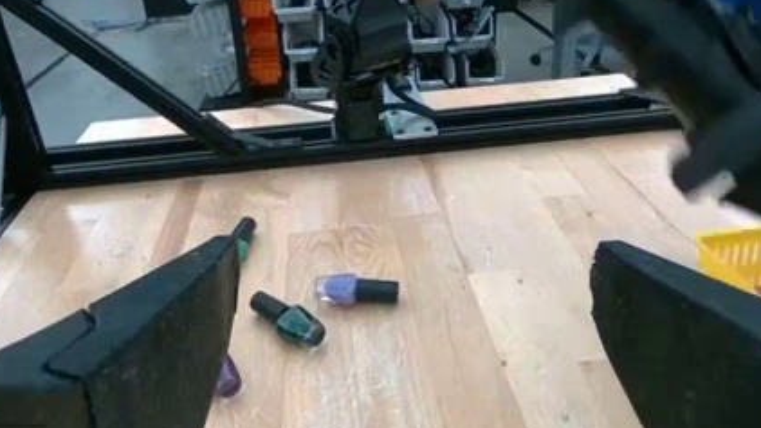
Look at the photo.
Input: What is the fingertip distance to the dark cap seen at 375,291? Use mm. Use a full sentence.
Output: The dark cap seen at 375,291 is located 324 mm from the end effector's fingertips.
Input: Starting from the current fingertip position, how should the arm move in the gripper frame to reach the nail polish bottle seen at 300,327? Use mm. Use a full sentence.
Output: The move that takes the tool tip to the nail polish bottle seen at 300,327, in its own frame, is 47 mm left, 190 mm down and 233 mm forward.
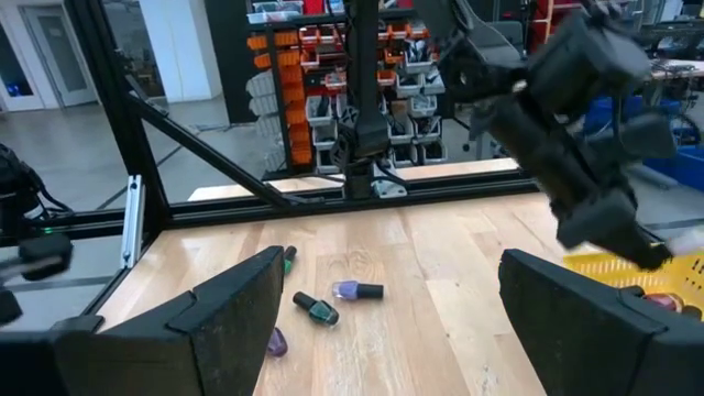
Input: What is the fingertip distance to the cap seen at 367,290? Use mm. Use a full sentence.
Output: The cap seen at 367,290 is located 329 mm from the end effector's fingertips.
Input: Starting from the current fingertip position, how should the arm move in the gripper frame to reach the nail polish bottle seen at 323,314? Use mm. Use a full sentence.
Output: The move that takes the tool tip to the nail polish bottle seen at 323,314, in its own frame, is 44 mm left, 202 mm down and 227 mm forward.
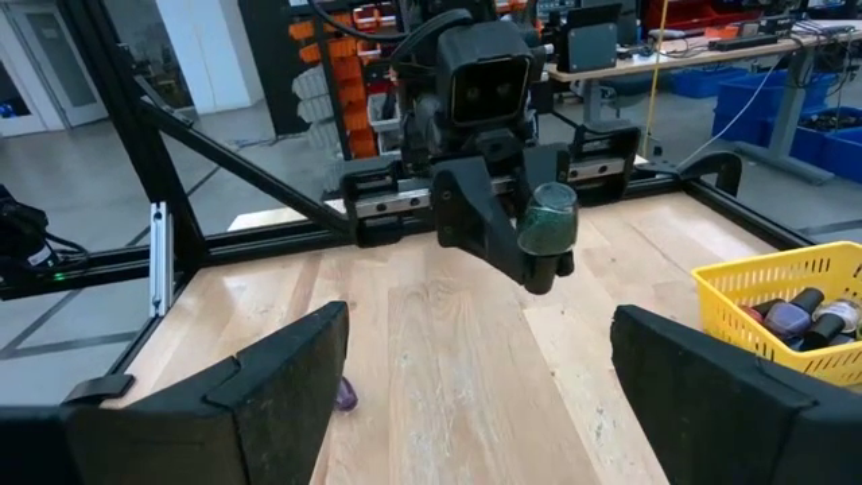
Input: What is the fingertip distance to the nail polish bottle seen at 788,317? Use mm. Use a full sentence.
Output: The nail polish bottle seen at 788,317 is located 360 mm from the end effector's fingertips.
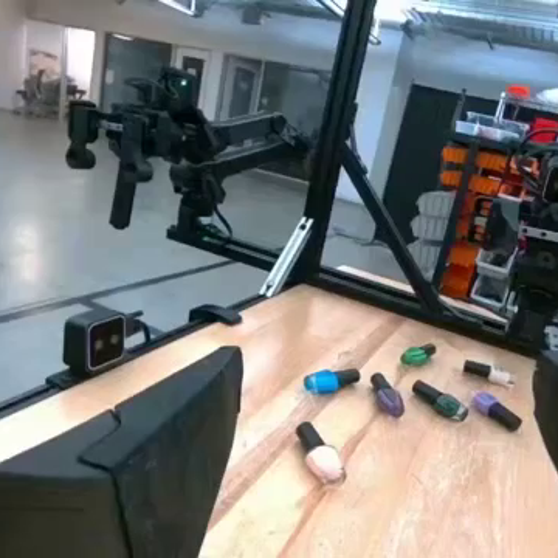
Input: What is the fingertip distance to the dark cap seen at 309,436? Use mm. Use a full sentence.
Output: The dark cap seen at 309,436 is located 318 mm from the end effector's fingertips.
